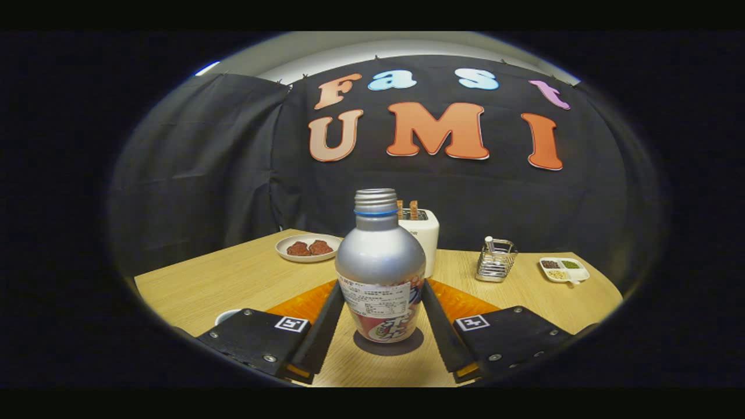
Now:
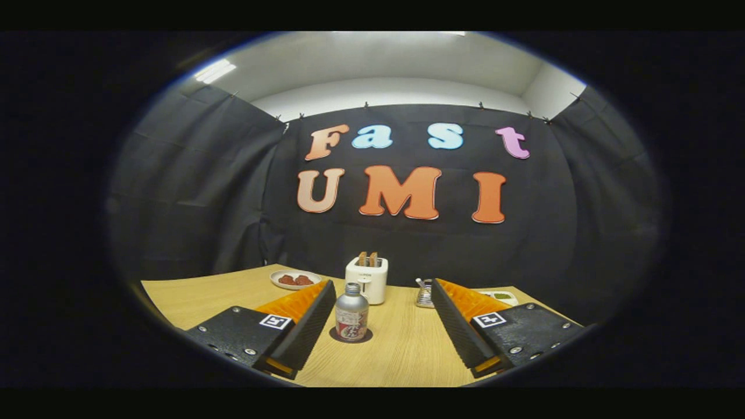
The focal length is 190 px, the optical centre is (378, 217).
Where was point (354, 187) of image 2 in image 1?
[377, 127]
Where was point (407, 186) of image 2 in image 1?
[444, 121]
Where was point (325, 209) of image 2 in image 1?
[344, 155]
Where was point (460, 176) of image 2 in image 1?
[506, 114]
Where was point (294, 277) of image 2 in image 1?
[309, 244]
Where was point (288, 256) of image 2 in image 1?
[307, 218]
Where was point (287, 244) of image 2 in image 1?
[304, 203]
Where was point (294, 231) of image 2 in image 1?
[310, 188]
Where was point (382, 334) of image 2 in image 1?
hidden
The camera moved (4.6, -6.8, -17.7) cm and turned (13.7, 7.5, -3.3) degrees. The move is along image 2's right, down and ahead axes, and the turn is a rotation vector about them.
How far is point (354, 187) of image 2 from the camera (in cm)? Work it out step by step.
In image 1: (377, 127)
Lens distortion: too large to triangulate
Estimated depth ≈ 91.4 cm
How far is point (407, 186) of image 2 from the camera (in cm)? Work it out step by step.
In image 1: (444, 121)
Lens distortion: too large to triangulate
Estimated depth ≈ 85.0 cm
